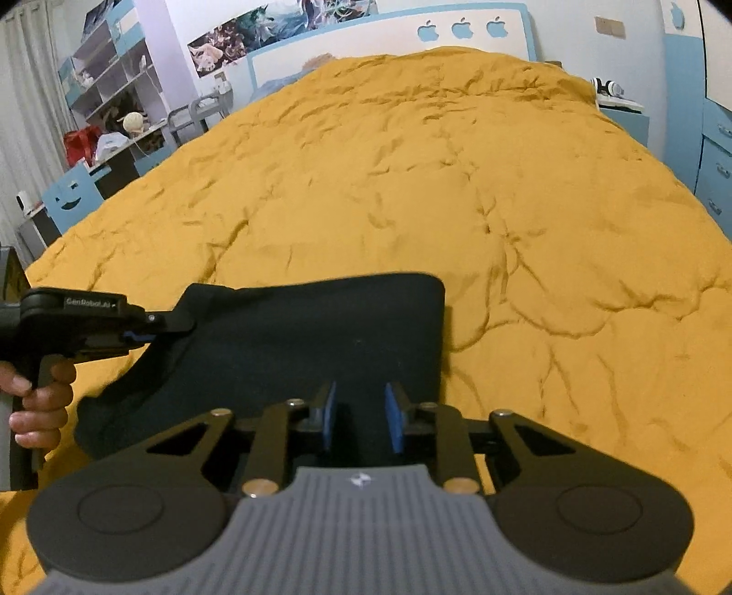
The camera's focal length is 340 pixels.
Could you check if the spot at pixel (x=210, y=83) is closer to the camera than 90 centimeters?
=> nope
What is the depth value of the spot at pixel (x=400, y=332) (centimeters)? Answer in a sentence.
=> The spot at pixel (x=400, y=332) is at a depth of 18.8 centimeters.
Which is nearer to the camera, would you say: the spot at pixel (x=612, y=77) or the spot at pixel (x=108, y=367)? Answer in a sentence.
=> Of the spot at pixel (x=612, y=77) and the spot at pixel (x=108, y=367), the camera is closer to the spot at pixel (x=108, y=367).
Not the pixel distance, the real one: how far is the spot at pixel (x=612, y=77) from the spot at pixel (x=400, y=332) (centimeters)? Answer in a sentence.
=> A string stretched from the spot at pixel (x=612, y=77) to the spot at pixel (x=400, y=332) would measure 191.9 centimeters.
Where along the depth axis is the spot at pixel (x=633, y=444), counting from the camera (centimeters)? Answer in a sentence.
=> Relative to the camera, the spot at pixel (x=633, y=444) sits at a depth of 12.5 centimeters.
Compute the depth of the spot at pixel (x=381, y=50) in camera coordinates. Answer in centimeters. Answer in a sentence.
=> The spot at pixel (x=381, y=50) has a depth from the camera of 135.5 centimeters.
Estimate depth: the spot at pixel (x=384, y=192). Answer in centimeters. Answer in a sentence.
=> The distance from the camera to the spot at pixel (x=384, y=192) is 42.8 centimeters.
